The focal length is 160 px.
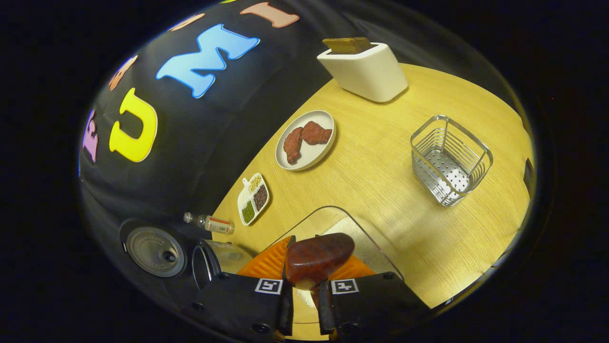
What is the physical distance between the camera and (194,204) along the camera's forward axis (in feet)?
1.954

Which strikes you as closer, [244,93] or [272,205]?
[272,205]

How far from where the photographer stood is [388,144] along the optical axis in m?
0.268

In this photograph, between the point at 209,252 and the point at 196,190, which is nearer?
the point at 209,252

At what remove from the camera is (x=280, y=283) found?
0.203ft

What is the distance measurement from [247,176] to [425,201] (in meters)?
0.572

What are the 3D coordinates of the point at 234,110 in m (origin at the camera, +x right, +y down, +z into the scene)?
(-0.273, -0.280, 0.492)

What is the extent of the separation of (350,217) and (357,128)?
0.228m

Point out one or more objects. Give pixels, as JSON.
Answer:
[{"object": "clear rice container", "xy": [361, 233]}, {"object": "wire chopstick holder", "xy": [449, 159]}, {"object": "wooden spoon", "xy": [318, 257]}]

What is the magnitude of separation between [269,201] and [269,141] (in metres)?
0.284

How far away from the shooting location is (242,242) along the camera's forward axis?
440 millimetres

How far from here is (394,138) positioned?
263 millimetres

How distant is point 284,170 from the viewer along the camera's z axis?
0.438 m

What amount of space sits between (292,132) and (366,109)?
234 mm

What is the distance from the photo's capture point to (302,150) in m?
0.415

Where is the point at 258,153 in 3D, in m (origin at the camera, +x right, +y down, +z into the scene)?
(-0.190, -0.098, 0.588)

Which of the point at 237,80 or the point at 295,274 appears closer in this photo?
the point at 295,274

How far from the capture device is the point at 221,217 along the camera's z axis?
59.7 centimetres
